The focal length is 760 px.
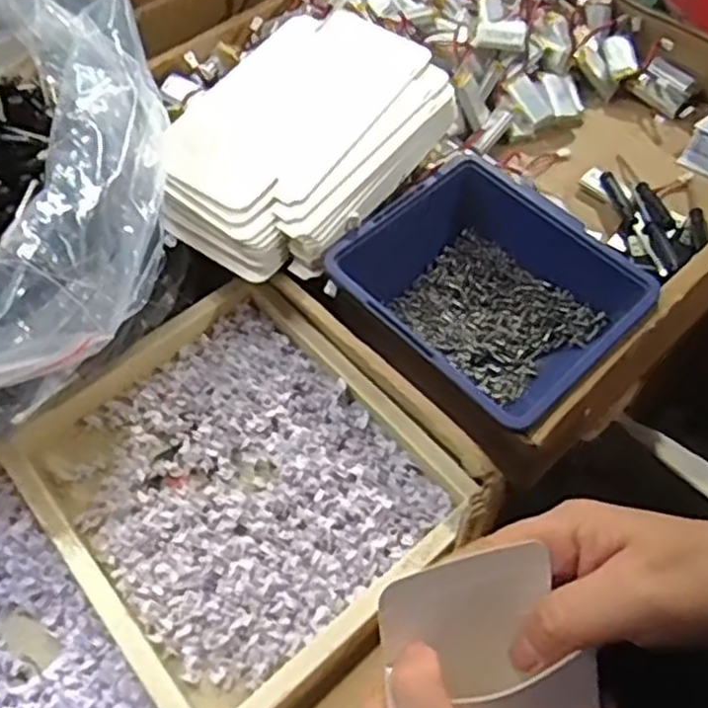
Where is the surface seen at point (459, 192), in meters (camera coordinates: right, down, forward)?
(0.065, -0.101, 0.458)

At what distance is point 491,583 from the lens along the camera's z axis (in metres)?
0.290

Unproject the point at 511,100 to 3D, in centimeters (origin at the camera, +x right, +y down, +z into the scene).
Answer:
(11.3, -18.3, 52.6)

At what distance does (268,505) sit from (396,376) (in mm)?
90

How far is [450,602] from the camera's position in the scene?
286mm

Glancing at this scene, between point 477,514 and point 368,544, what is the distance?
5.4 cm

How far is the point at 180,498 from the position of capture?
0.388m

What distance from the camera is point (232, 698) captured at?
341 mm

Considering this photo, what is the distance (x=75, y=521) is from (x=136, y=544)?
3.5cm

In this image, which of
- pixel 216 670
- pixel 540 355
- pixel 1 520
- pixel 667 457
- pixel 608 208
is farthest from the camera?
pixel 667 457

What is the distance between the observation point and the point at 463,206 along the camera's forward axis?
459 millimetres

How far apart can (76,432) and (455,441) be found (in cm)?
20.5

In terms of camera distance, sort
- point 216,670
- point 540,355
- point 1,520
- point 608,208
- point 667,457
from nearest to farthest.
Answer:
point 216,670 → point 1,520 → point 540,355 → point 608,208 → point 667,457

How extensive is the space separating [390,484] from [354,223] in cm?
14.0

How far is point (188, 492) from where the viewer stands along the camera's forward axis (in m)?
0.391

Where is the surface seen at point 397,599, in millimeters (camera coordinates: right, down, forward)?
(16, 88, 280)

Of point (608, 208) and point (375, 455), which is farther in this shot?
point (608, 208)

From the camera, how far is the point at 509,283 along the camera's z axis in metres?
0.446

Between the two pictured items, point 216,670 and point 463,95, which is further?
point 463,95

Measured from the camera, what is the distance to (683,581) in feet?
0.884

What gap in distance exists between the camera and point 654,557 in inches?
10.75

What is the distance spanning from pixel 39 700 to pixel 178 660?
0.190ft
